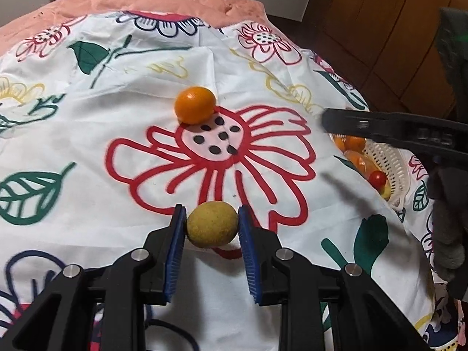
Would nudging the camera rightward bring the tomato at <376, 178> closer to the middle of the view?
yes
A box must be placed so both the tomato at <376, 178> and the orange at <194, 102> are to its left in the image. Which one should it sit just beside, the orange at <194, 102> or the tomato at <376, 178>?
the tomato
Which direction should the tomato at <376, 178> be pushed, toward the camera or away from the camera, so it ends up the same distance from the lens as the small yellow-green fruit at <211, 225>?
toward the camera
